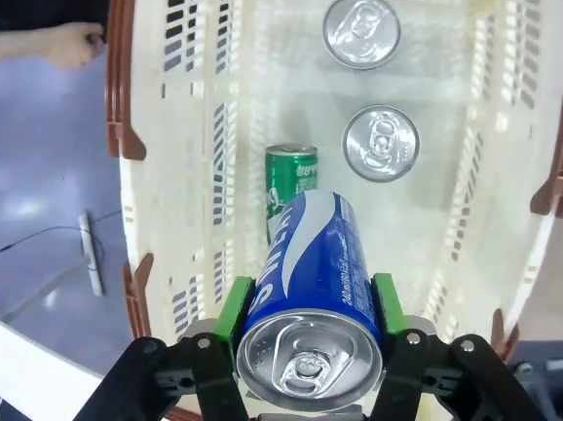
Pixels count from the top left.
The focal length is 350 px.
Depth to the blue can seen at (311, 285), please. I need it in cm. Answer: 11.1
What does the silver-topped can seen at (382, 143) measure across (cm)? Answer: 5.0
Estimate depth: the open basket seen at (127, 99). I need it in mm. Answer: 180
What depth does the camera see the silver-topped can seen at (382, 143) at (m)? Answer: 0.220
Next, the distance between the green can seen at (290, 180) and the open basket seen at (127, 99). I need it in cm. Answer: 17.7
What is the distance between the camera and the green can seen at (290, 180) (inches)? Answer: 12.8
